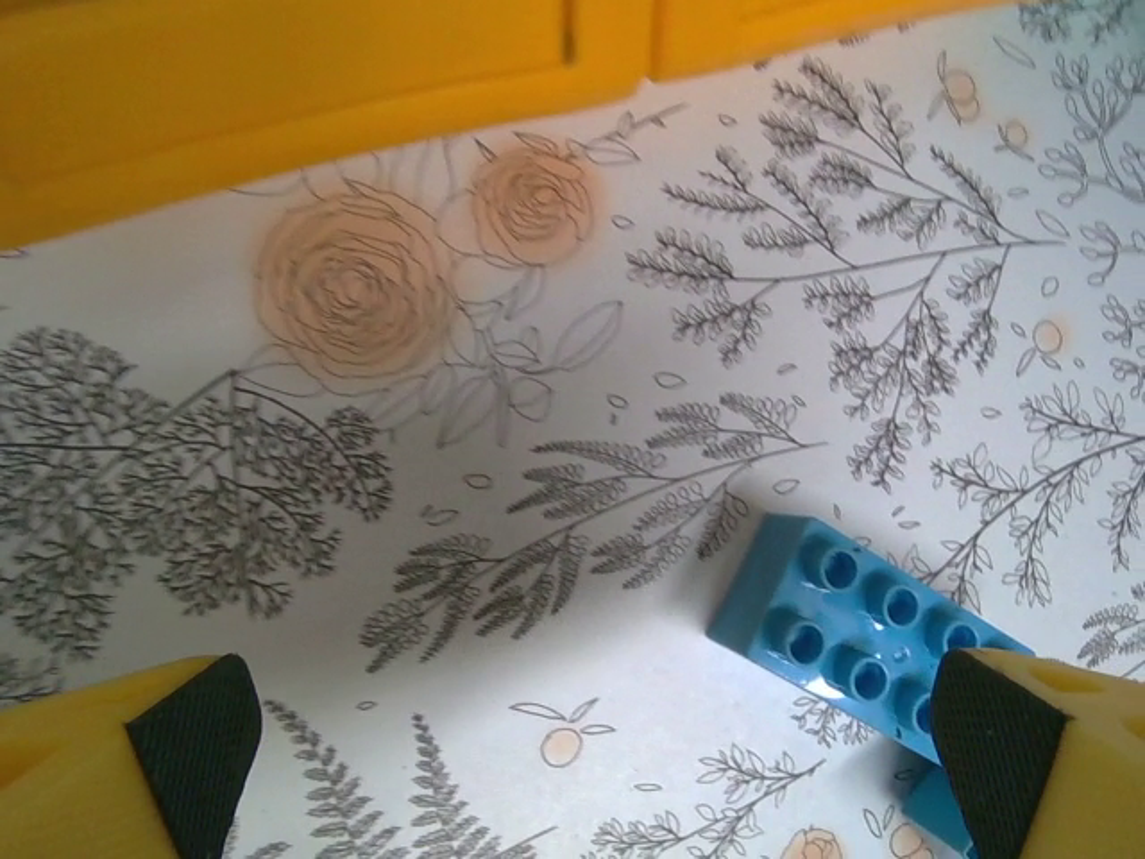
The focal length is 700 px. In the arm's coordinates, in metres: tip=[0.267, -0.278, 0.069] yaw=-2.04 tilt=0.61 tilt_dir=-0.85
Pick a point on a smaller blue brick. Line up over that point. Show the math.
Smaller blue brick: pixel (816, 609)
Spot straight below the gripper: (525, 624)
Gap right in the picture ≈ 0.056 m
Gap up in the picture ≈ 0.003 m
Picture right, in the arm's axes = (cos(yaw), sin(yaw)) = (cos(-2.04), sin(-2.04)) = (-0.452, -0.892)
Picture up, in the arm's axes = (-sin(yaw), cos(yaw)) = (0.892, -0.452)
Move = gap right × picture right + gap up × picture up = 0.056 × (-0.452, -0.892) + 0.003 × (0.892, -0.452) = (-0.023, -0.051) m
Target = tip + move = (0.267, -0.278) + (-0.023, -0.051) = (0.244, -0.329) m
Length of the move = √((-0.023)² + (-0.051)²) = 0.056 m
Lined up before the move (within 0.02 m)? 0.056 ≥ 0.02, so no
